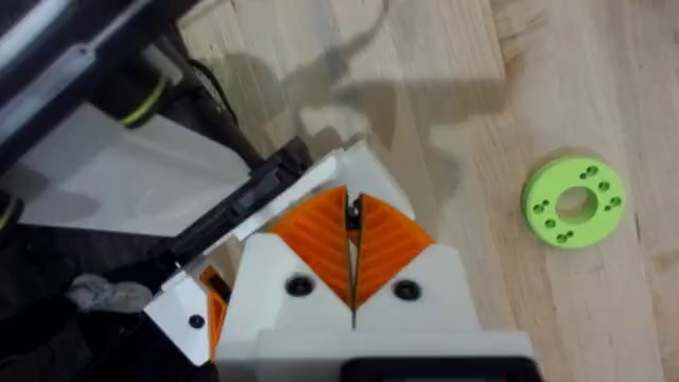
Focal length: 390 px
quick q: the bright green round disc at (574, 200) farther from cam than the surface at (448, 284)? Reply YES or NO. YES
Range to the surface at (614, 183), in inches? Approx. 14.1 in
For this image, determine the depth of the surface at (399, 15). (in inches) Approx. 14.3 in
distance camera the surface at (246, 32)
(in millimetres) Approx. 378 mm
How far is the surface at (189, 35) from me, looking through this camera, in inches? Approx. 15.1 in
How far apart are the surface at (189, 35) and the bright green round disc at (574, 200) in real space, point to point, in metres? Approx. 0.413 m
